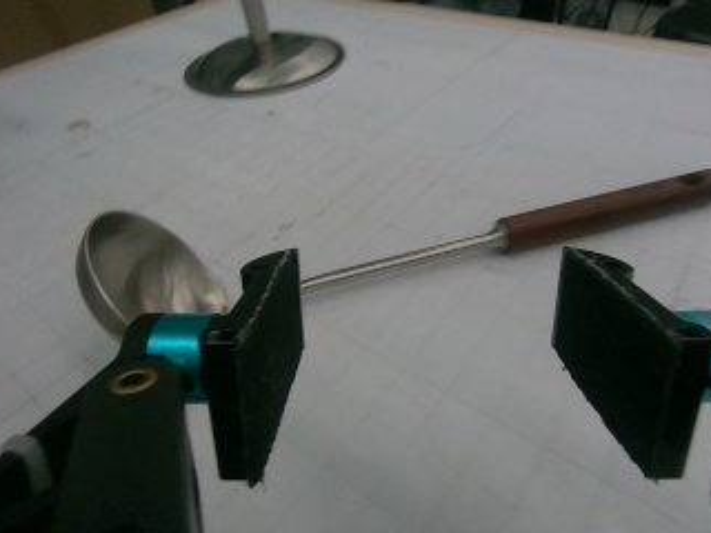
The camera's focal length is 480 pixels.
[INFO] the ladle near (x=398, y=260) distance from lens: 230 millimeters
[INFO] the surface at (x=198, y=298) distance from lens: 209 millimeters
[INFO] the surface at (x=569, y=52) distance from lens: 406 millimeters
[INFO] the surface at (x=261, y=112) distance from lens: 375 millimeters
[INFO] the surface at (x=694, y=409) distance from lens: 70 millimeters
[INFO] the surface at (x=478, y=152) distance from lens: 302 millimeters
[INFO] farther from viewpoint the surface at (x=305, y=252) vs the surface at (x=401, y=456): The surface at (x=305, y=252)
[INFO] real distance the surface at (x=478, y=152) to the ladle near (x=398, y=260): 116 millimeters
